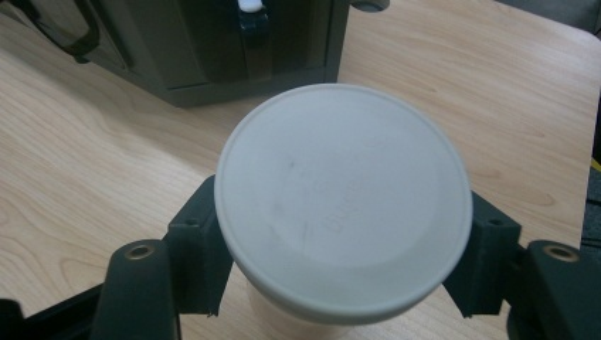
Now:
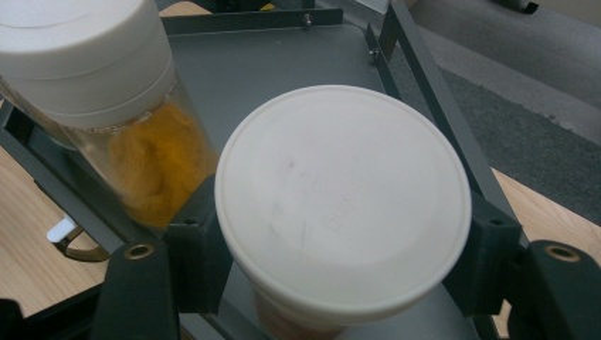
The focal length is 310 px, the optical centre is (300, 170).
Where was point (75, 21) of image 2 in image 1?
out of view
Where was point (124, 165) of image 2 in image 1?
out of view
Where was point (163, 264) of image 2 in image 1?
on the gripper
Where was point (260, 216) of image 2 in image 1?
moved
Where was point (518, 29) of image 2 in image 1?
out of view
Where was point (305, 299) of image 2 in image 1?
moved
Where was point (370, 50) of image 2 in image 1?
out of view
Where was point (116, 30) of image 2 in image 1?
out of view
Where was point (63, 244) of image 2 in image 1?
out of view
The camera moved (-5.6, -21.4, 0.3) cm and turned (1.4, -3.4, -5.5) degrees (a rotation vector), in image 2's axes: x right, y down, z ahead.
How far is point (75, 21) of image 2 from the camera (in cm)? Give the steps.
In image 1: out of view, so can't triangulate
Estimated depth: about 8.7 cm
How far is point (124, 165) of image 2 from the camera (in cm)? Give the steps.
In image 1: out of view, so can't triangulate
Estimated depth: about 12.9 cm
